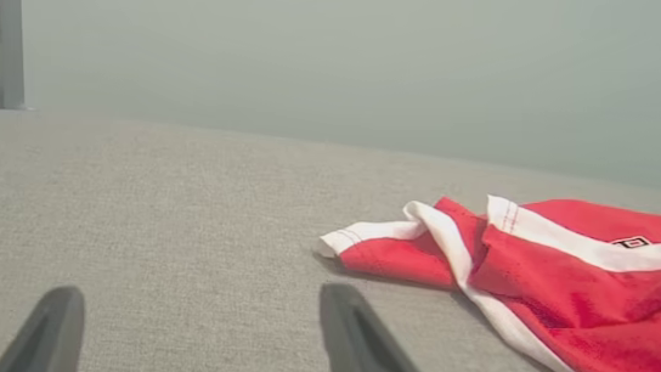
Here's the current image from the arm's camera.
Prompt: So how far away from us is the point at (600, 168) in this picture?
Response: around 37.2 in

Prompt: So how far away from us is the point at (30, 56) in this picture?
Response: around 29.5 in

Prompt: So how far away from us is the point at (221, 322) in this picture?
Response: around 11.5 in

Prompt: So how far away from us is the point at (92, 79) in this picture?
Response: around 30.5 in

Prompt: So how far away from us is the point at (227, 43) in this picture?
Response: around 30.5 in

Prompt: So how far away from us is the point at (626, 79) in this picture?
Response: around 34.8 in

